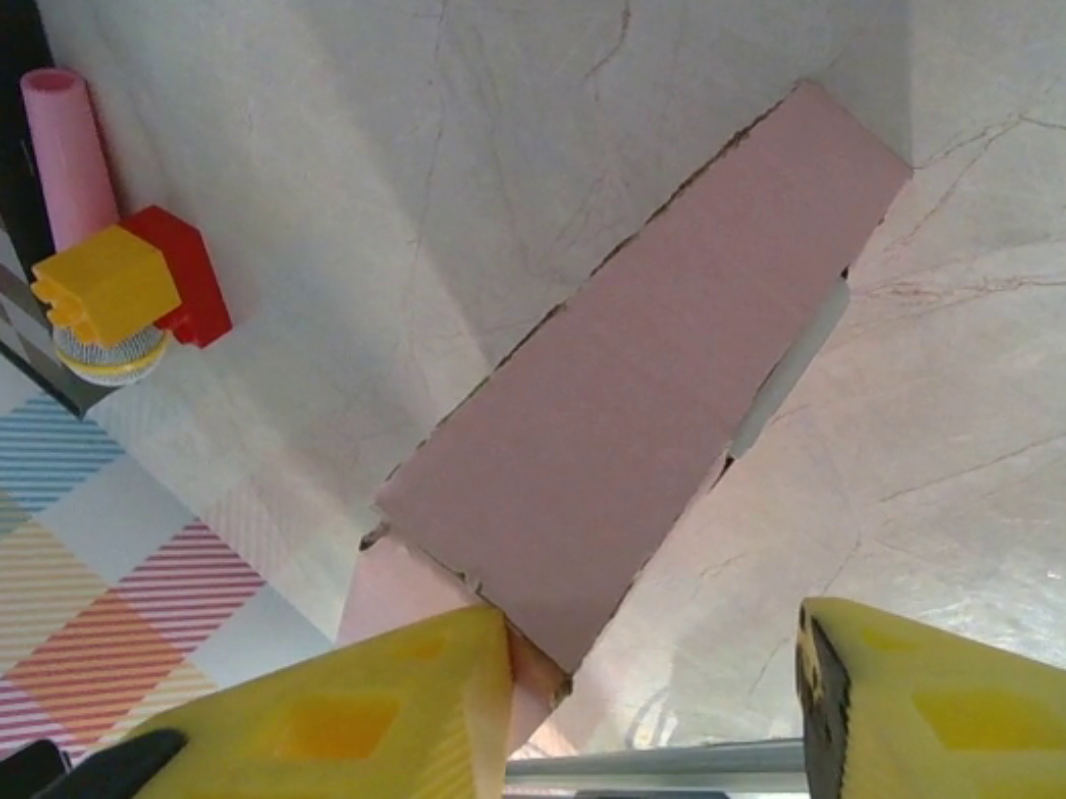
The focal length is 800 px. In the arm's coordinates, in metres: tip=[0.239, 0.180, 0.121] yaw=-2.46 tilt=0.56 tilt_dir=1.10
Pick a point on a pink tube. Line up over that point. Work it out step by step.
Pink tube: at (78, 202)
Going straight down, the gripper lands at: (833, 347)
Offset right in the image ≈ -0.359 m
Offset up in the image ≈ -0.086 m (as if seen from straight overhead; perspective puts the point's pixel above the landing spot)
Image right, in the arm's axes = (cos(yaw), sin(yaw)) = (cos(-2.46), sin(-2.46)) = (-0.777, -0.630)
Image up, in the arm's axes = (-sin(yaw), cos(yaw)) = (0.630, -0.777)
Move = offset right × image right + offset up × image up = -0.359 × (-0.777, -0.630) + (-0.086) × (0.630, -0.777) = (0.225, 0.293) m
Goal = tip + move = (0.239, 0.180) + (0.225, 0.293) = (0.464, 0.473) m
Distance to move = √(0.225² + 0.293²) = 0.369 m
Lined up before the move (within 0.02 m)? 0.369 ≥ 0.02, so no
